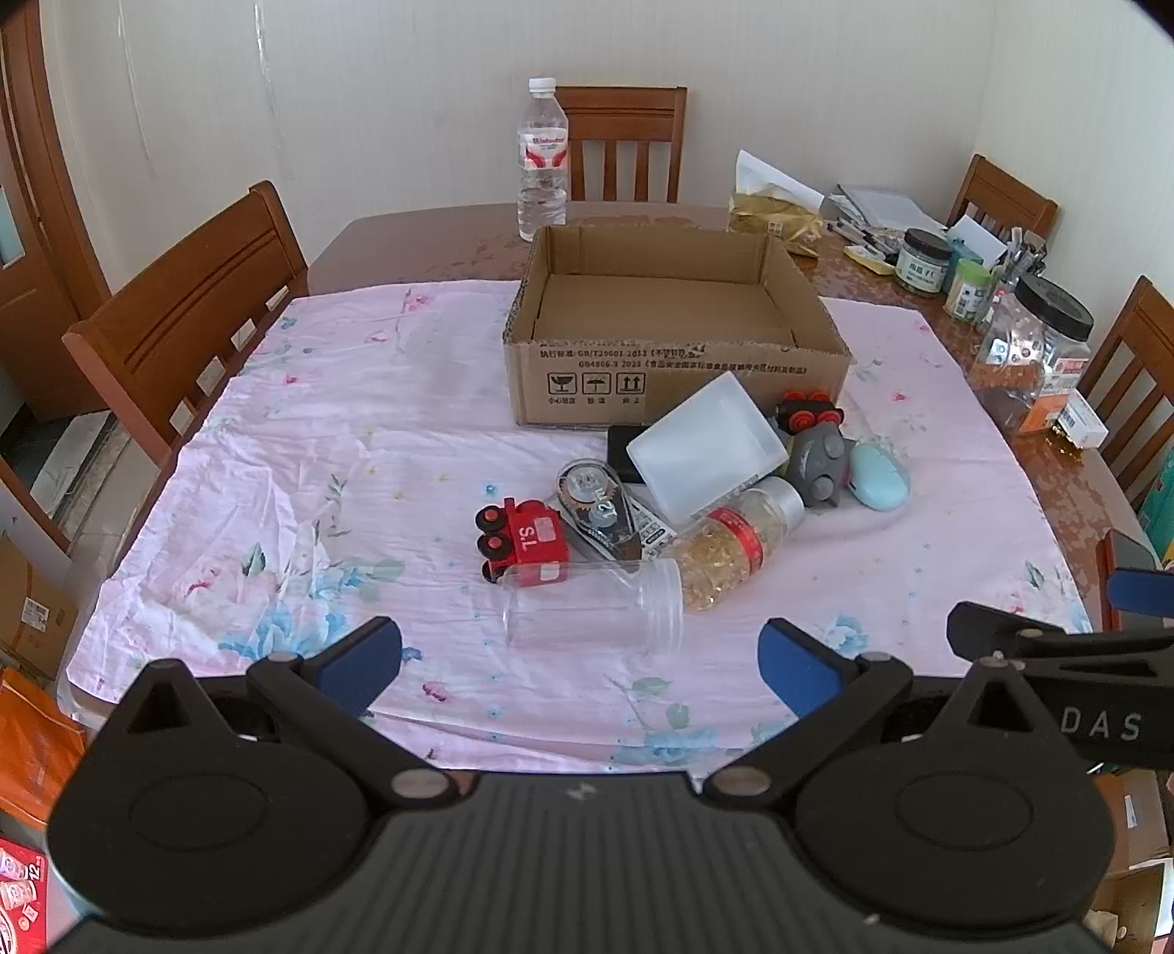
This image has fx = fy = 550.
Input: Which side edge of the image is the grey toy not close to, left or right?
Output: left
Input: Which direction, left or right, must x grow across the image so that the capsule bottle at (734, 544) gets a smaller x than the red toy train?
Output: left
Input: Picture this frame reflected across its vertical center line. On which side of the red toy train, right or left, does the grey toy land?
Output: left
Input: Pulling the pink floral cloth at (331, 478) toward the side edge of the photo it's farthest from: left or right?
Output: right
